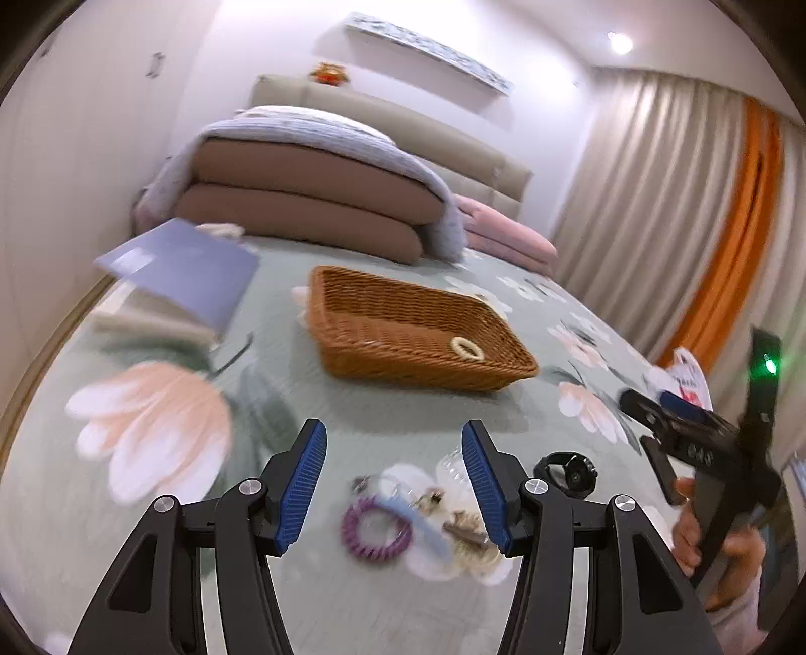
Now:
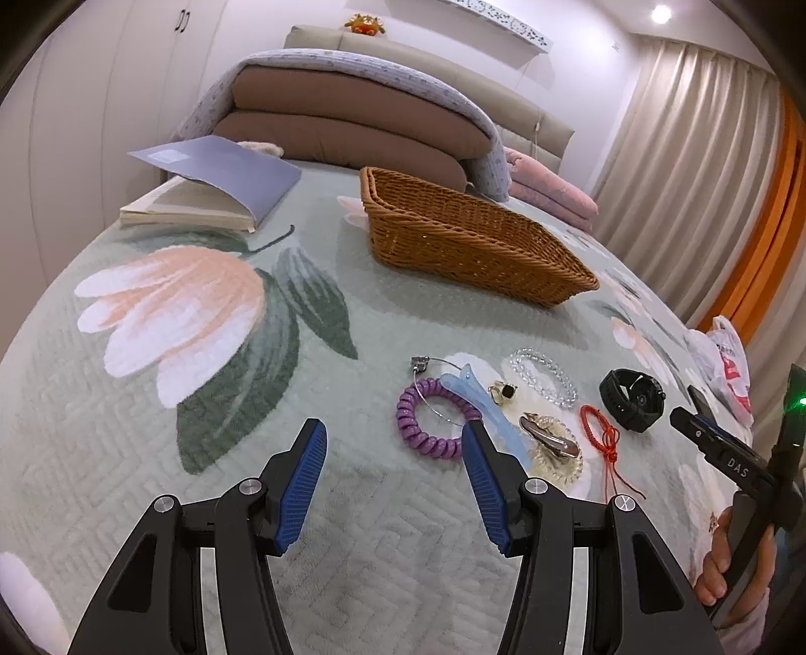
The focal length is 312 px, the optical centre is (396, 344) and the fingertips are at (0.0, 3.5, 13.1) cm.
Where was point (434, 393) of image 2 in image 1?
[372, 507]
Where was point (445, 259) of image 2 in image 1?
[387, 370]
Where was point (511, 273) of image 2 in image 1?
[449, 375]
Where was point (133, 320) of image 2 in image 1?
[127, 446]
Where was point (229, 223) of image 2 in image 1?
[194, 336]
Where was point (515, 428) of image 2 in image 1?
[440, 532]
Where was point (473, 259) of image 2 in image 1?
[412, 369]
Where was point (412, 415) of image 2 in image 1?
[354, 529]
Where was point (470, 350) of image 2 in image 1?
[407, 459]
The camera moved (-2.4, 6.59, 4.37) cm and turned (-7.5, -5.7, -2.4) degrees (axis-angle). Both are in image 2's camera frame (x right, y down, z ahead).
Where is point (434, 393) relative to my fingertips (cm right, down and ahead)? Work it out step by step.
Same point in image 1: (372, 507)
Lens distortion: too large to triangulate
Depth by eye ≈ 18.7 cm
Right of the camera = (x - centre x) × depth / focal length = (434 - 396) × 18.7 / 312 = 2.3 cm
Down from the camera = (y - centre y) × depth / focal length = (393 - 344) × 18.7 / 312 = 2.9 cm
Offset = (right, down, depth) - fingertips = (2.3, 2.9, 18.7) - (0.0, 3.5, 13.1) = (2.3, -0.6, 5.6) cm
Would the fingertips close on that exact spot? no
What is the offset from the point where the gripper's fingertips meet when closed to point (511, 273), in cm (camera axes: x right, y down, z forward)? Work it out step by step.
Same point in image 1: (449, 375)
Lens distortion: too large to triangulate
Depth by eye ≈ 30.2 cm
Right of the camera ≈ 11.8 cm
Down from the camera ≈ -7.4 cm
Offset = (right, down, depth) - fingertips = (11.8, -7.4, 30.2) - (0.0, 3.5, 13.1) = (11.8, -10.9, 17.1) cm
Would the fingertips close on that exact spot? no
